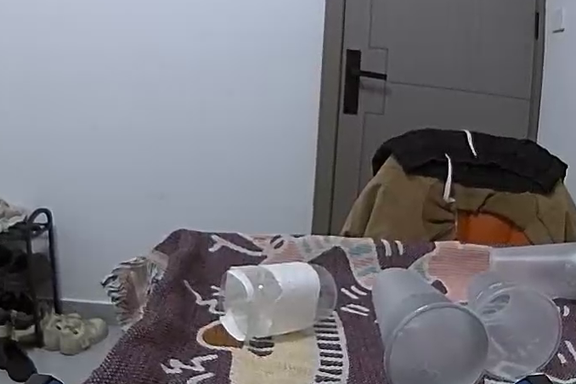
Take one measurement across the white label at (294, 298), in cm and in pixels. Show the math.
Physical size ≈ 6.3 cm
Opposite edges: (293, 262), (295, 330)
Apparent size = √((295 - 293)² + (330 - 262)²) = 68 px
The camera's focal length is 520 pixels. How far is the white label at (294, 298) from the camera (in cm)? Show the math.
Distance from the camera = focal length × physical size / apparent size = 520 × 6.3 / 68 = 48.2 cm
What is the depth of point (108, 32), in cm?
173.1
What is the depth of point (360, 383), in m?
0.415
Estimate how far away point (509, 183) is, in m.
1.208
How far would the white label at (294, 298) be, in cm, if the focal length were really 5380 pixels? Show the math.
Distance from the camera = focal length × physical size / apparent size = 5380 × 6.3 / 68 = 498.4 cm
